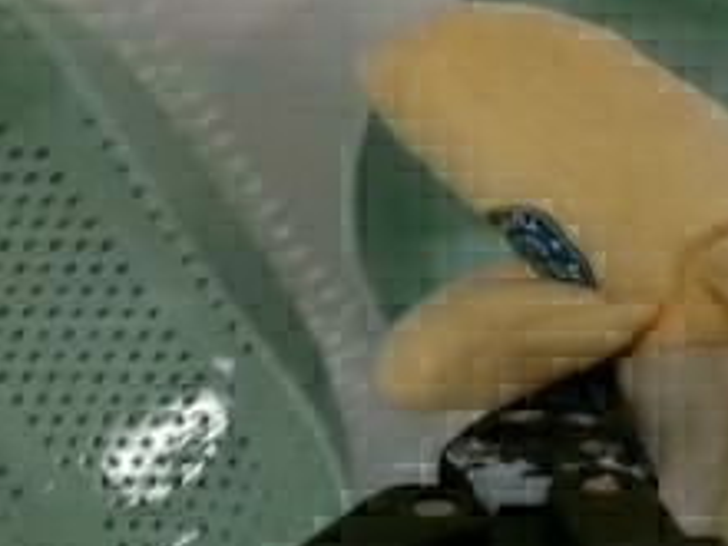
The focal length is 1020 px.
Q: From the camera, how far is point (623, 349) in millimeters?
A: Roughly 155 millimeters from the viewpoint.
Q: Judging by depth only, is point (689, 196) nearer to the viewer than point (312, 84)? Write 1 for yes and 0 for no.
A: 1
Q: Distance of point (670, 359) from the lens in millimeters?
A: Its depth is about 150 millimeters.
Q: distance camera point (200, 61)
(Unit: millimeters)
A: Point (200, 61) sits about 319 millimeters away.
